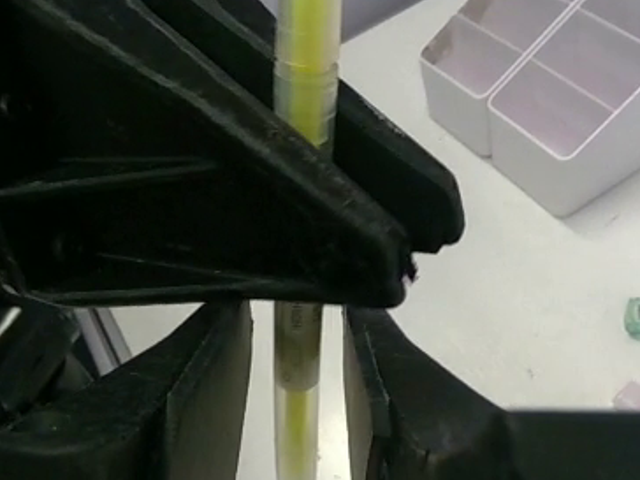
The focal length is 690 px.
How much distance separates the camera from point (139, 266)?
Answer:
I'd say 137 millimeters.
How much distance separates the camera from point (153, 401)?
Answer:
I'd say 83 millimeters.
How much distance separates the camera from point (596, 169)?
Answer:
I'd say 537 millimeters.
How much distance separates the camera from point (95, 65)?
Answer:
I'd say 119 millimeters.
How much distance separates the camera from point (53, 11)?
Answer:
I'd say 109 millimeters.
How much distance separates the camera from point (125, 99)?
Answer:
I'd say 120 millimeters.
